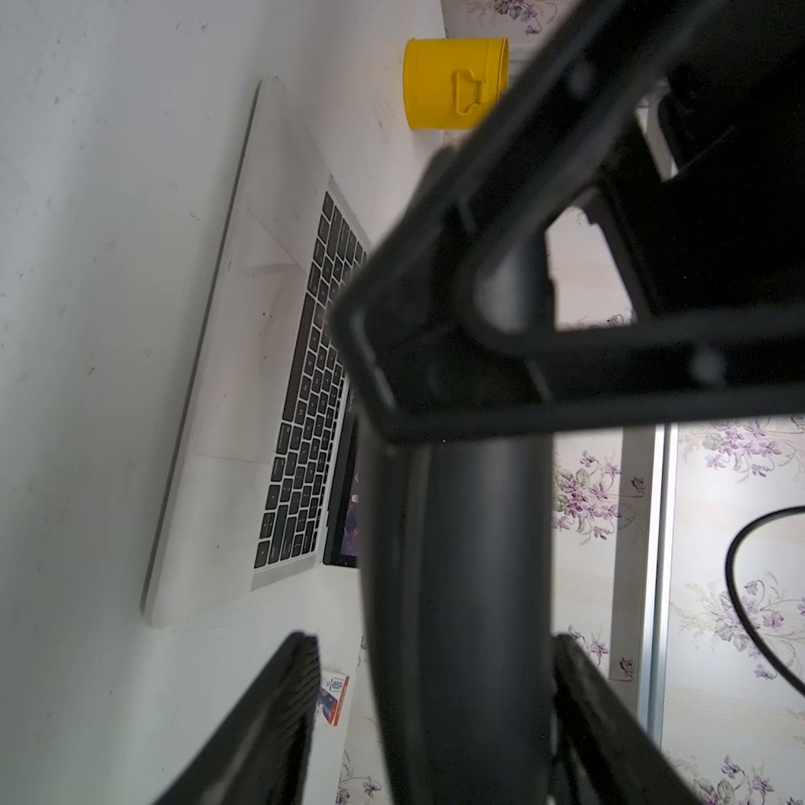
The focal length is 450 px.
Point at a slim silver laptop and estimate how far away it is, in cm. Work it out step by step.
Position in the image: (245, 510)
Opposite edges: (227, 600), (324, 161)
Size in pixels = √((324 − 227)² + (600 − 161)²) = 450 px
Real size ≈ 30.0 cm
Distance from the camera = focal length × real size / size in pixels = 450 × 30.0 / 450 = 30.0 cm
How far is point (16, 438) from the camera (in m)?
0.163
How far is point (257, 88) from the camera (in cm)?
27.0
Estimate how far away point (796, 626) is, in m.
0.590
